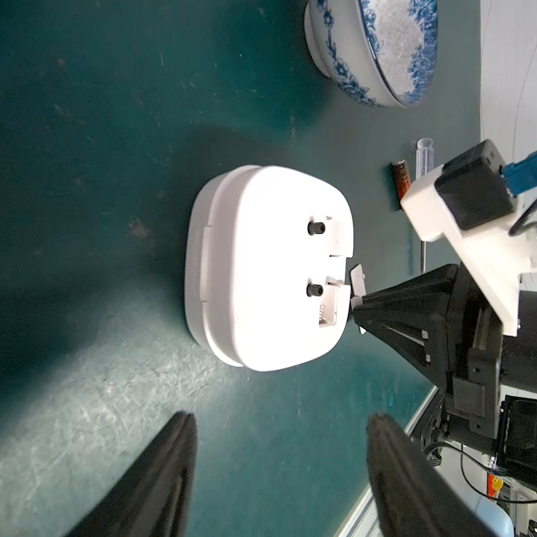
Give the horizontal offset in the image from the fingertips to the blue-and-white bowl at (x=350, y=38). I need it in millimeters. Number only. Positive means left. -34
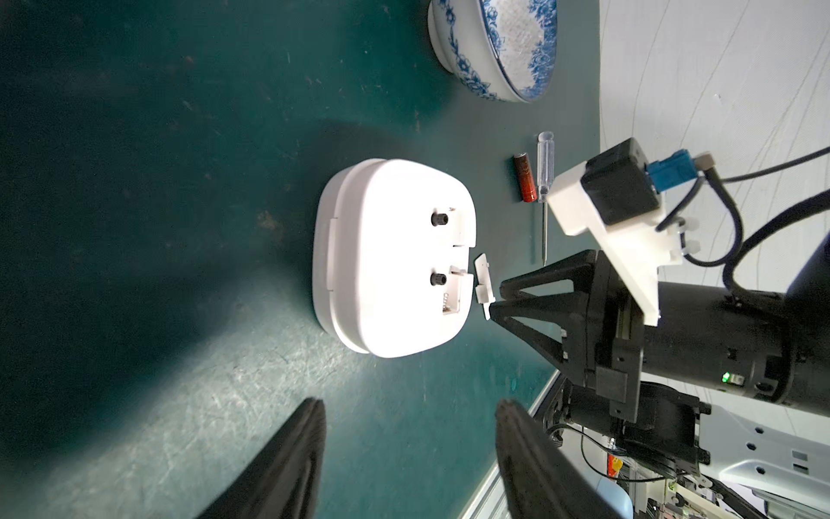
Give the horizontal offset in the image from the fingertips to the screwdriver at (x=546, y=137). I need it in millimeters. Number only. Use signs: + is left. -153
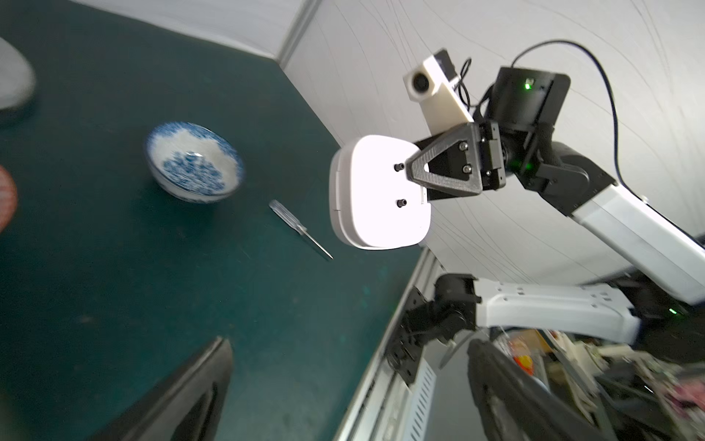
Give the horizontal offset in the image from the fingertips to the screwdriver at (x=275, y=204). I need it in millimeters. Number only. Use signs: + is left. +128
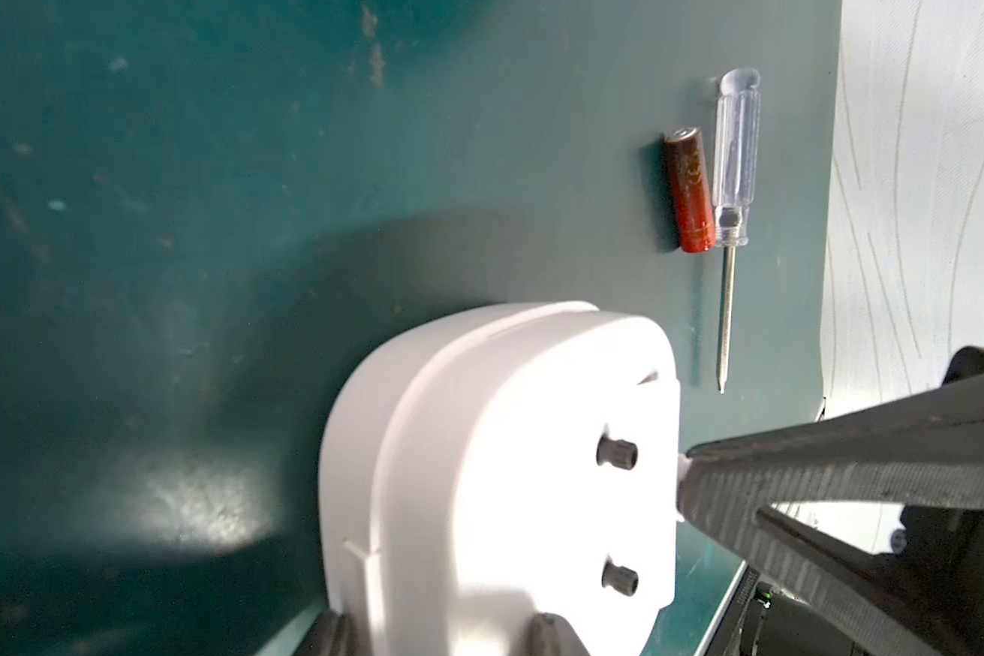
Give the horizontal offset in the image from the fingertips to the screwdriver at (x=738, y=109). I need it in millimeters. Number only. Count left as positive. -135
